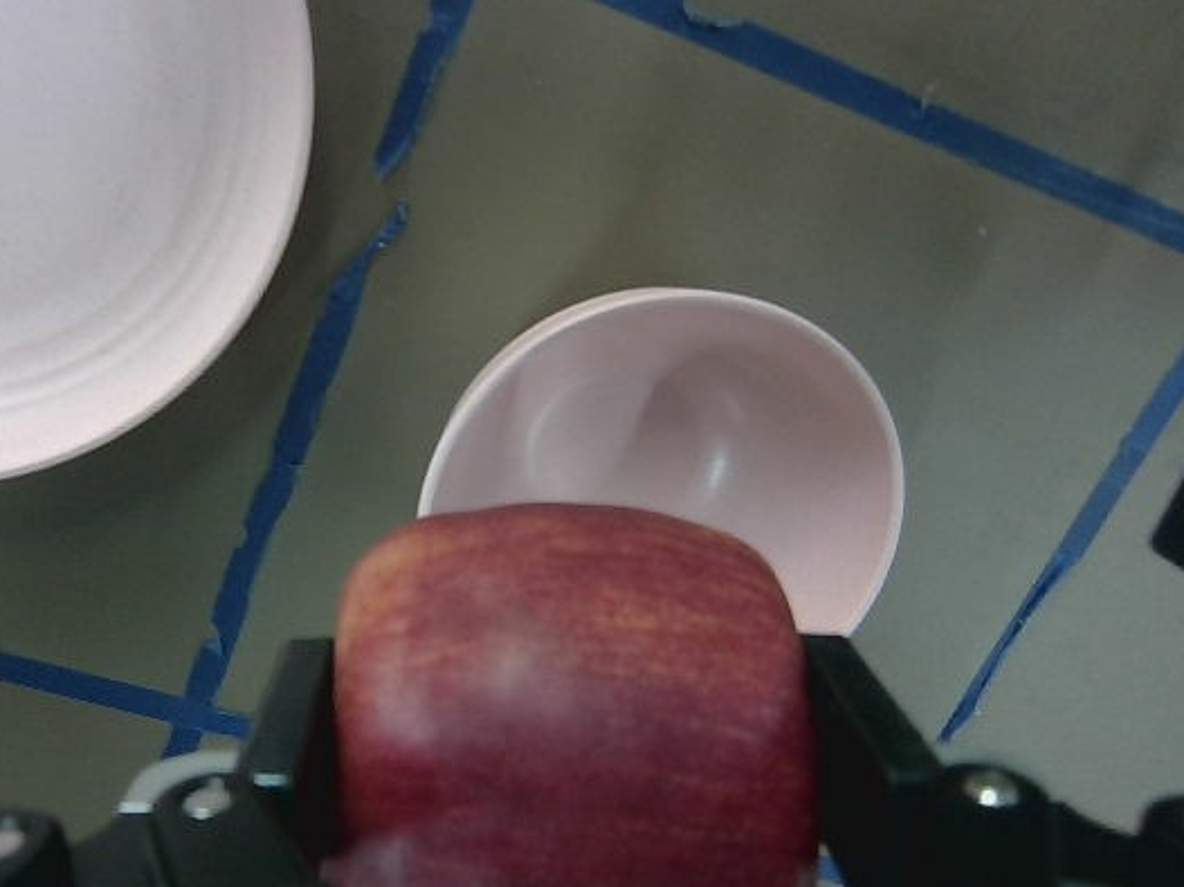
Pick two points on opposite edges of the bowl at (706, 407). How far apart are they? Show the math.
Physical span ~ 10.8 cm
Edge pixels: (481, 372), (902, 502)
Apparent span = sqrt((902 - 481)**2 + (502 - 372)**2) = 441 px
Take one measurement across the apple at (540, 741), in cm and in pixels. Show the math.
Physical span ~ 6.1 cm
Edge pixels: (340, 741), (812, 741)
Apparent span = 812 - 340 = 472 px
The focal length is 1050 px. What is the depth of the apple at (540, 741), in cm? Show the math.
Distance = focal length * physical span / apparent span = 1050 * 6.1 / 472 = 13.6 cm
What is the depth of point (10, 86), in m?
0.25
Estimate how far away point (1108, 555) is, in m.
0.33
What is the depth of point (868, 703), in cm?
13.0
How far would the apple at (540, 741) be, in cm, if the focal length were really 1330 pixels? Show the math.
Distance = focal length * physical span / apparent span = 1330 * 6.1 / 472 = 17.2 cm
